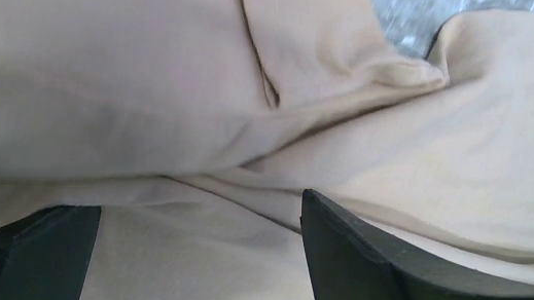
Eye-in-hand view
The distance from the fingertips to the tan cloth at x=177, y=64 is 5.1 centimeters.
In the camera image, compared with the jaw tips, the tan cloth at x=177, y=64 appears higher.
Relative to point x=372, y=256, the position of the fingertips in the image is higher.
